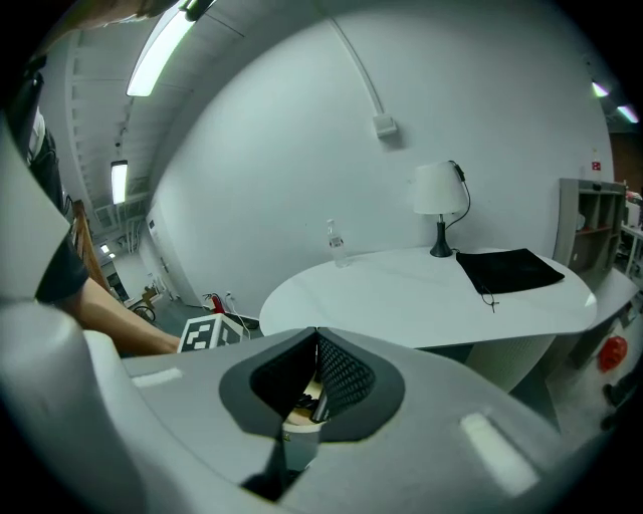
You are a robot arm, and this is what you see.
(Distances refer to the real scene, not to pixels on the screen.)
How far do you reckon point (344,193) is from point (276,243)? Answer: About 20.8 in
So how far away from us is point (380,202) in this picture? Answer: About 25.1 in
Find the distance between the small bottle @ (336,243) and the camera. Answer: About 25.6 in
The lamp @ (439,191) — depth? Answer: About 15.4 in
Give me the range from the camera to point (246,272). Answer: About 48.5 in
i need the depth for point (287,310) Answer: About 19.6 in
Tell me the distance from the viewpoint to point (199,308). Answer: About 92.9 in
